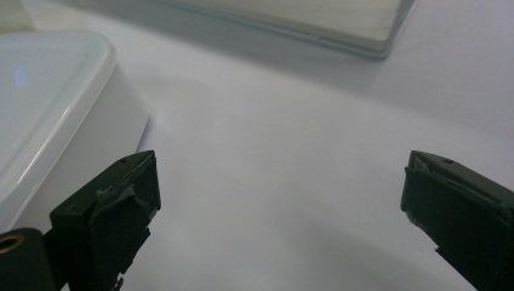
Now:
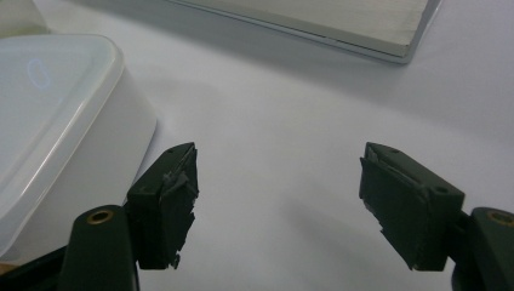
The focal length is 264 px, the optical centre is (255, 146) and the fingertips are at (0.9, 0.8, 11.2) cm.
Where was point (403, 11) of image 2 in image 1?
[380, 9]
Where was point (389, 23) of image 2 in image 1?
[368, 21]
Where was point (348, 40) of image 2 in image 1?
[330, 36]
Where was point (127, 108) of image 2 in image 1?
[120, 103]
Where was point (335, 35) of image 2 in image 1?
[318, 32]
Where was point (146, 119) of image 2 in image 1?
[137, 115]
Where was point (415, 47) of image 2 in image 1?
[391, 42]
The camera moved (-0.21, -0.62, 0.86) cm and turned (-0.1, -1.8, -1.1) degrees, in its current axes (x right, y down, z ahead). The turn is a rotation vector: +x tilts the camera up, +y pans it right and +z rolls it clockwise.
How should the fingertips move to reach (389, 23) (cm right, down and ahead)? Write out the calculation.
Same point in image 1: (368, 21)
Lens distortion: small
Without the rotation = (368, 21) rotated by (0.1, 1.8, 1.1) degrees = (380, 21)
Parallax in x = 380 - 389 = -9 px, too small to triangulate
Estimated depth ~ 19.1 cm
Right of the camera = (x - centre x) * depth / focal length = (389 - 255) * 19.1 / 264 = 9.7 cm
Down from the camera = (y - centre y) * depth / focal length = (23 - 146) * 19.1 / 264 = -8.9 cm
From the fingertips = (right, down, depth) - fingertips = (9.7, -8.9, 19.1) - (0.9, 0.8, 11.2) = (8.8, -9.7, 7.9) cm
Between the fingers? no
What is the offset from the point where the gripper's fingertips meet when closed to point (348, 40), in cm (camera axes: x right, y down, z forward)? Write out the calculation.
Same point in image 1: (330, 36)
Lens distortion: small
Without the rotation = (330, 36) rotated by (0.1, 1.8, 1.1) degrees = (341, 36)
Parallax in x = 341 - 348 = -7 px, too small to triangulate
Estimated depth ~ 19.7 cm
Right of the camera = (x - centre x) * depth / focal length = (348 - 255) * 19.7 / 264 = 6.9 cm
Down from the camera = (y - centre y) * depth / focal length = (40 - 146) * 19.7 / 264 = -7.9 cm
From the fingertips = (right, down, depth) - fingertips = (6.9, -7.9, 19.7) - (0.9, 0.8, 11.2) = (6.0, -8.7, 8.5) cm
Between the fingers? no
